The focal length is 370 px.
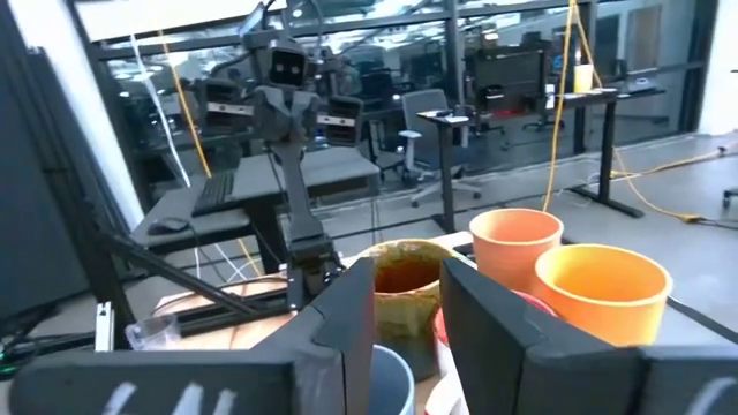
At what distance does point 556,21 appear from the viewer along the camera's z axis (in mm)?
3932

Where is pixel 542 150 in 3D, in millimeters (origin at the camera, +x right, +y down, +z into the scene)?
(1855, -630, 4158)

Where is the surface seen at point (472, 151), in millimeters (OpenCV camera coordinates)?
(995, -574, 3882)

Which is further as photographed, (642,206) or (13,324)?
(642,206)

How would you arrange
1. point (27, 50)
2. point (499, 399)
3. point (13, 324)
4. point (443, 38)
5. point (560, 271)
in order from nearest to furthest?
point (499, 399)
point (560, 271)
point (27, 50)
point (13, 324)
point (443, 38)

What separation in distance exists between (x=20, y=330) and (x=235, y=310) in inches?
104.97

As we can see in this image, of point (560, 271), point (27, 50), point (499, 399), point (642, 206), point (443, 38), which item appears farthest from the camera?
point (443, 38)

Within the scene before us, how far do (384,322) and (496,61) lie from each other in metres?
2.290

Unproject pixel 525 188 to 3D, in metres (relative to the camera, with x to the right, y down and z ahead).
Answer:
(1.502, -0.185, 3.764)

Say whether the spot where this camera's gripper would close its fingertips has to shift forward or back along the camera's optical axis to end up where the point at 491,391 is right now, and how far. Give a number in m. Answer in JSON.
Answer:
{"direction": "back", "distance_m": 0.039}

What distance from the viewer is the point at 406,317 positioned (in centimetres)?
30.4

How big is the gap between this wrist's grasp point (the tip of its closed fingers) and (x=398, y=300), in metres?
0.198

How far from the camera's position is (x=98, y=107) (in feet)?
10.590

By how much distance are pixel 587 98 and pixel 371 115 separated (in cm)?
196.7

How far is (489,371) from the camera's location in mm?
71

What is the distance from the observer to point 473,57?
222.4cm

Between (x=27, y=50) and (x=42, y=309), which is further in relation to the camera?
(x=42, y=309)

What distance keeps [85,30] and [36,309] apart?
2.329 m

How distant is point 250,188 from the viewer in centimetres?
119.1

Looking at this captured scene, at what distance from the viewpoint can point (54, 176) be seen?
0.591m

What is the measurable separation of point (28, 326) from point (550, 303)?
3292 mm

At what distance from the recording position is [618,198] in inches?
126.54

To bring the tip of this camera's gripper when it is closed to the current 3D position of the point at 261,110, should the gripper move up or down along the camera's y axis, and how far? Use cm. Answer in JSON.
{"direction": "up", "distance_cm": 13.3}

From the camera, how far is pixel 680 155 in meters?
4.122

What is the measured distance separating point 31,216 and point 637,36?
5698 mm

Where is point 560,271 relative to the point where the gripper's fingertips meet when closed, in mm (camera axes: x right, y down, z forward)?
(144, 36, 201)

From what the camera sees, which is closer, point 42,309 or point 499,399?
point 499,399
